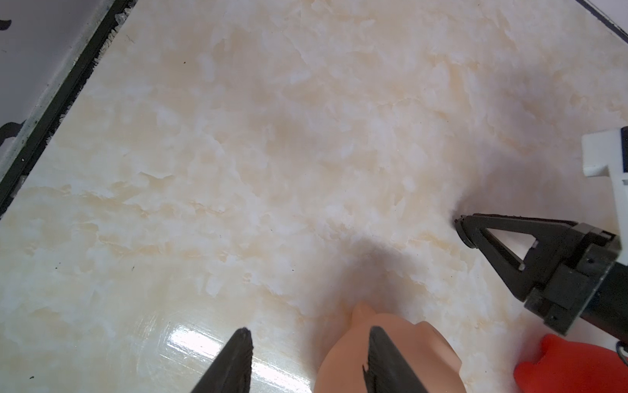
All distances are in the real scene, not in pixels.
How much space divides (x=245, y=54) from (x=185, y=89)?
0.064m

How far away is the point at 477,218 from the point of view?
258mm

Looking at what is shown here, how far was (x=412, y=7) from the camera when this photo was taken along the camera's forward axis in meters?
0.292

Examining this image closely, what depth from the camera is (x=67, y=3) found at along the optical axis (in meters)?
0.225

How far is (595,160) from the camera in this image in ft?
0.636

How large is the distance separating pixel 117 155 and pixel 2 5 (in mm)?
125

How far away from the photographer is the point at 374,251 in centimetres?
26.5

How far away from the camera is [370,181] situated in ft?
0.880

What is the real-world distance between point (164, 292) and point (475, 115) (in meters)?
0.365

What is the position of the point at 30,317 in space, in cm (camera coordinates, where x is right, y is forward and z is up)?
(-22.4, 19.6, -8.9)

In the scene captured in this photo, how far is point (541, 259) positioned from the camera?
0.684 feet

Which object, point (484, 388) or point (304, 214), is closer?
point (304, 214)

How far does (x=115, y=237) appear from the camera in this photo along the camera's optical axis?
212mm

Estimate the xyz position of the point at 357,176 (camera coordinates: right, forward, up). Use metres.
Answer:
(0.044, 0.265, 0.019)

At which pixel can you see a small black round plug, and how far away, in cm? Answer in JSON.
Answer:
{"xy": [462, 236], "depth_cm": 27.9}

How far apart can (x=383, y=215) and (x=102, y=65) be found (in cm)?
28.9

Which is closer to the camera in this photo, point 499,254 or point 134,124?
point 134,124
